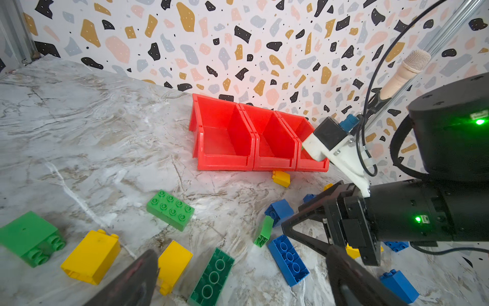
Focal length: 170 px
Reaching the green lego @ column 206, row 293 means the fingers travel 4.0cm to the left, 13.7cm down and 5.7cm forward.
Centering the tool tip on the green brick @ column 165, row 206 calls for a sideways translation of 11.2cm to the left.
In the left-right direction, the yellow brick @ column 90, row 259 is displaced from the claw by 15.8cm to the left.
The arm's lateral step to align the jaws with the blue lego @ column 294, row 270 is 8.3cm to the right.
The camera depth at the blue lego @ column 294, row 270 is 26.0cm.
The axial distance from the jaws to the yellow brick @ column 90, row 259 is 5.9cm.
In the gripper's frame, the blue lego @ column 294, row 270 sits relative to its pointing line, up or down, at 16.6cm down.
Ignoring sideways offset, the green brick @ column 165, row 206 is ahead of the fingertips along the approach axis by 14.3cm.
